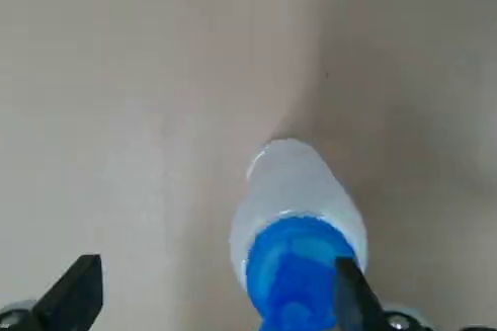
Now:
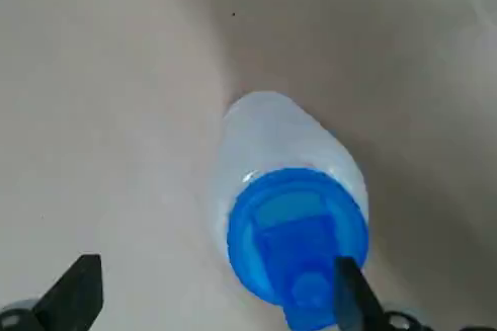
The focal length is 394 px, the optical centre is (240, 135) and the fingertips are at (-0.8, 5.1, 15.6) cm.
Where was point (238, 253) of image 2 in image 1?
[255, 270]
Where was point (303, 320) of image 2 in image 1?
out of view
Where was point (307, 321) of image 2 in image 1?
out of view
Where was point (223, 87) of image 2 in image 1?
[281, 121]
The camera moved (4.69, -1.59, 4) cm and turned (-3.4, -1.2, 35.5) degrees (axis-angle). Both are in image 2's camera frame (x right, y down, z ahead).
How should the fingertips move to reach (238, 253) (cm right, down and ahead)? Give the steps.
In image 1: (255, 270)
Lens distortion: small
With the camera's turn undone = (255, 270) rotated by (3.4, 1.2, -35.5) degrees = (330, 211)
Disparity in x = 330 - 238 = 92 px
Pixels from centre = 330 - 240 = 90 px
Depth = (focal length * move right - pixels from centre * move ahead) / disparity = (394 * 4.69 - 90 * 4) / 92 = (1847.86 - 360) / 92 = 1487.86 / 92 = 16.2 cm
Right of the camera = (x - centre x) * depth / focal length = (238 - 240) * 16.2 / 394 = -0.1 cm
Down from the camera = (y - centre y) * depth / focal length = (253 - 135) * 16.2 / 394 = 4.9 cm
From the fingertips = (right, down, depth) - fingertips = (-0.1, 4.9, 16.2) - (-0.8, 5.1, 15.6) = (0.7, -0.2, 0.6) cm
If I closed now, would that point be between the fingertips? maybe
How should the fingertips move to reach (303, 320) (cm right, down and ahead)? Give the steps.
In image 1: out of view, so can't triangulate
Depth ~ 16.0 cm
Right of the camera = (x - centre x) * depth / focal length = (303 - 240) * 16.0 / 394 = 2.6 cm
Down from the camera = (y - centre y) * depth / focal length = (320 - 135) * 16.0 / 394 = 7.5 cm
From the fingertips = (right, down, depth) - fingertips = (2.6, 7.5, 16.0) - (-0.8, 5.1, 15.6) = (3.4, 2.4, 0.4) cm
If I closed now, would that point be between the fingertips? no
